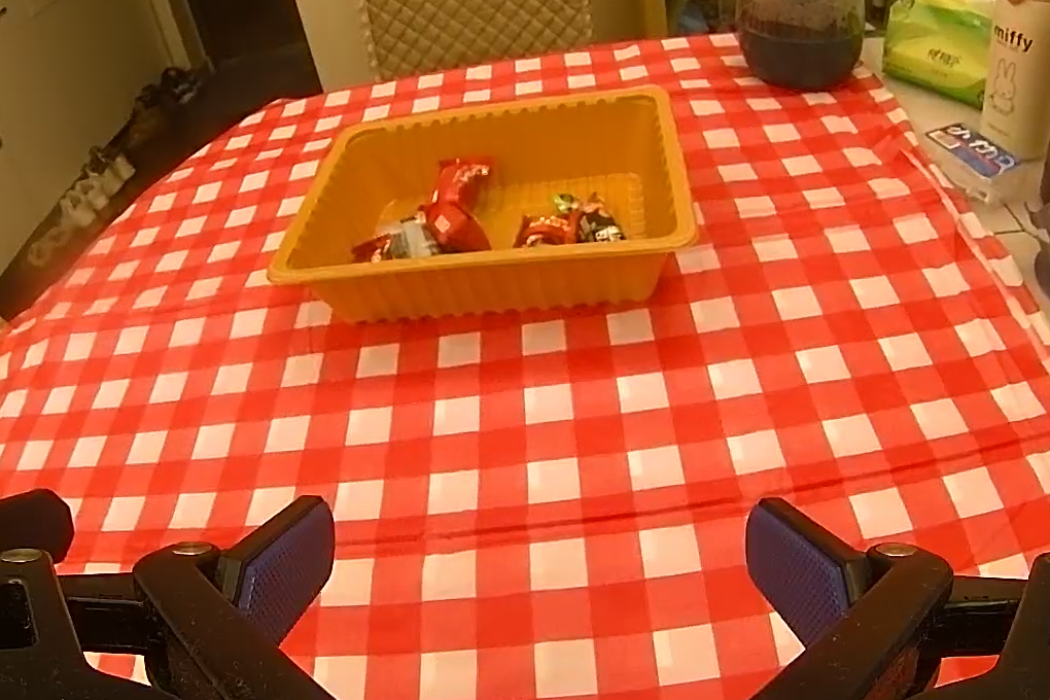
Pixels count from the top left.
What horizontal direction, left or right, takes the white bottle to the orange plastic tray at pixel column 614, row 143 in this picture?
Left
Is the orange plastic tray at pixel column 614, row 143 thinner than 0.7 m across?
Yes
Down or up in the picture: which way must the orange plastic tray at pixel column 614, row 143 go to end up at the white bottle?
Up
